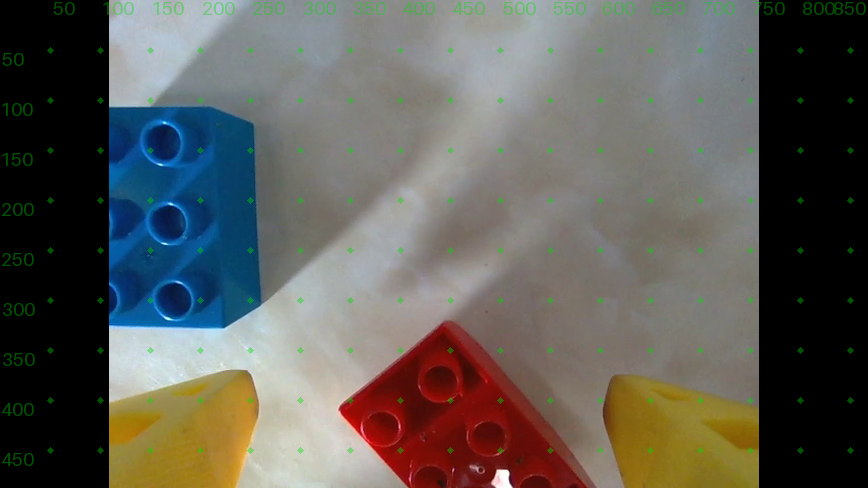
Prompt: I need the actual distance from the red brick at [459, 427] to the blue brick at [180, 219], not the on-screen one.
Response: 7.5 centimeters

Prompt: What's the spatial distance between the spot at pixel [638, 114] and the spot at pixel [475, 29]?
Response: 4.6 centimeters

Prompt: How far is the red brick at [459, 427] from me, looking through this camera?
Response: 8.8 centimeters

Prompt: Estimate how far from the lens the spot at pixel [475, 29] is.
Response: 9.7 centimeters

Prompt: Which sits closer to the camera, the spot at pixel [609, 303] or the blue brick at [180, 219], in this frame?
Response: the blue brick at [180, 219]

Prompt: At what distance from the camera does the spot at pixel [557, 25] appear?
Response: 9.6 centimeters

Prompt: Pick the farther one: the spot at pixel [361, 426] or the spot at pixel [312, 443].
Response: the spot at pixel [312, 443]

